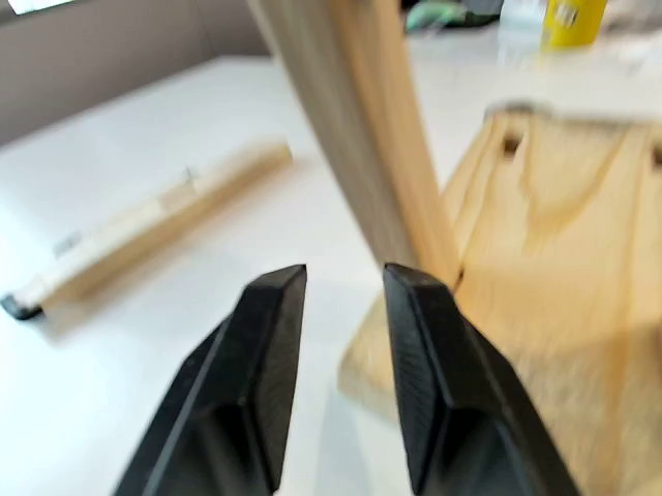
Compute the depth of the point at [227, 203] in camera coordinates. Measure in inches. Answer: 10.6 inches.
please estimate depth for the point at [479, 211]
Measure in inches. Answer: 6.8 inches.
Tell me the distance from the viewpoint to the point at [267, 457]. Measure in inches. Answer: 2.5 inches.
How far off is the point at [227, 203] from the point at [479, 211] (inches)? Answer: 7.8 inches.
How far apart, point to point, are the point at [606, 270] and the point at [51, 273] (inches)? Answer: 12.6 inches.
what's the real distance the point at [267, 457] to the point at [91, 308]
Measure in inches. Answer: 8.0 inches.
